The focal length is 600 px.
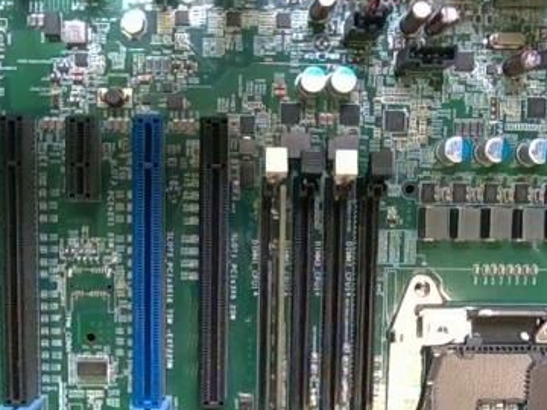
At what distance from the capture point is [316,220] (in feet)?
0.637

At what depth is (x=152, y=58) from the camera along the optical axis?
191mm

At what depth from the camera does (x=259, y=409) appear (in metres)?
0.193

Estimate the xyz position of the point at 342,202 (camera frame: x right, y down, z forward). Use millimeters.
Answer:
(22, 0, 193)

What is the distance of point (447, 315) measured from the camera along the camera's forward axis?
19.7 cm

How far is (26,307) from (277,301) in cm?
8.0

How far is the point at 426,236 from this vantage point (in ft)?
0.637

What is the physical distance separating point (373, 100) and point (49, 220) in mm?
111

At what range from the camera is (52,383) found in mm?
187

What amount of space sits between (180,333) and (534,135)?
0.433ft

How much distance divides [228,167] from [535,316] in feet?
0.367

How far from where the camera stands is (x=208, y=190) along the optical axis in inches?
7.41

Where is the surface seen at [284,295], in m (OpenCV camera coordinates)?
(0.003, 0.029, 0.192)

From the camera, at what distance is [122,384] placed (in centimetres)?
18.9

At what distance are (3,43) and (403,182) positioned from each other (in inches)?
5.30

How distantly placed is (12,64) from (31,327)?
0.084m

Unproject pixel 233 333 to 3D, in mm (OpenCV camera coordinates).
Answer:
(-13, 42, 193)

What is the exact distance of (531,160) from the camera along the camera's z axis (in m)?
0.195
